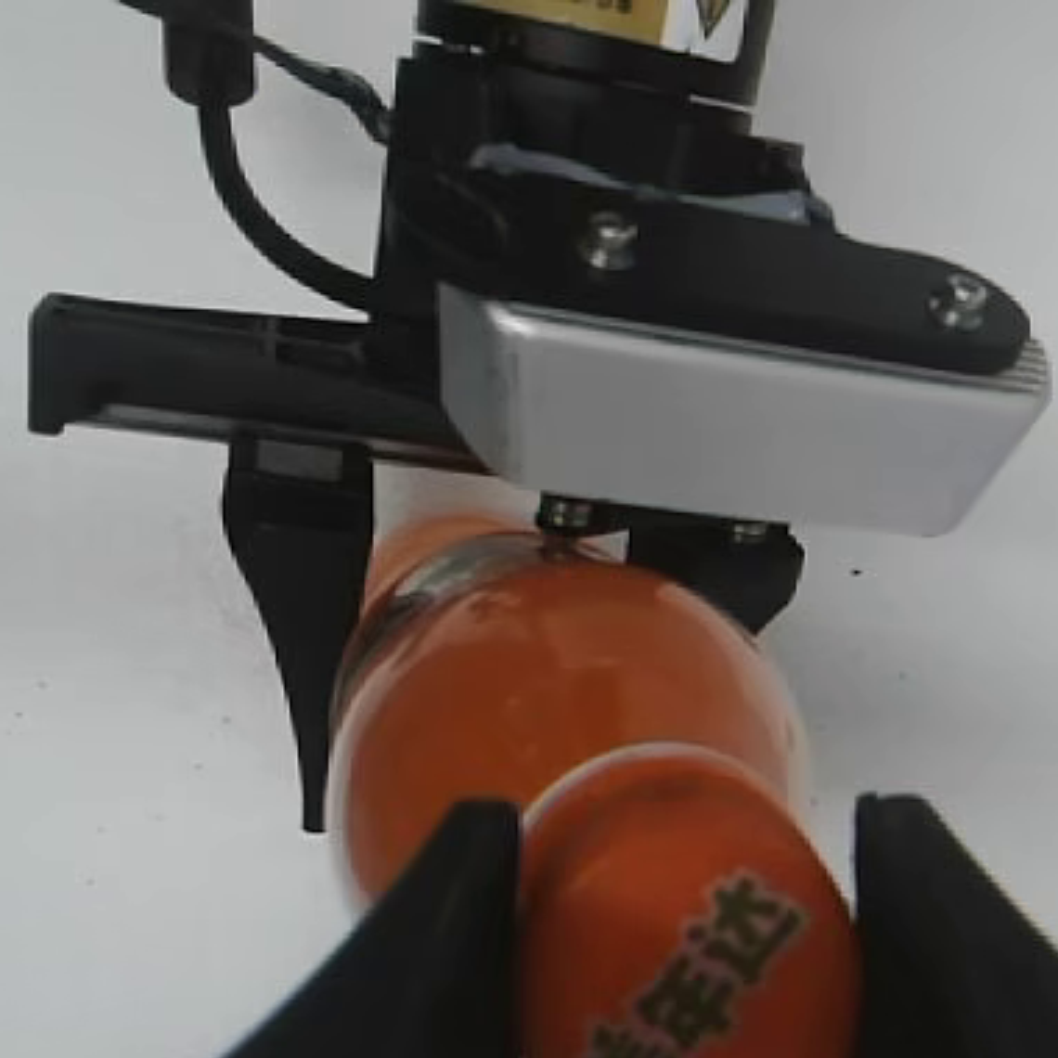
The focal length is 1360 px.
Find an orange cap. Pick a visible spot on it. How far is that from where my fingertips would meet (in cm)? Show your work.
Where the fingertips would meet: pixel (691, 906), depth ≈ 12.1 cm
Orange cap: pixel (689, 953), depth ≈ 10.6 cm
Forward = object depth - fingertip depth = 10.6 - 12.1 = -1.5 cm
Right of the fingertips ≈ 0.0 cm
Down from the fingertips ≈ 0.0 cm
Straight-line distance = sqrt(forward^2 + right^2 + down^2) = sqrt((-1.5)^2 + 0.0^2 + 0.0^2) = 1.5 cm
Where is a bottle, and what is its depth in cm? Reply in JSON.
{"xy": [541, 675], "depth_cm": 15.6}
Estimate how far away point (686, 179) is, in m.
0.196
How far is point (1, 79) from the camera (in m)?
0.301
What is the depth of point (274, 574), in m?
0.225
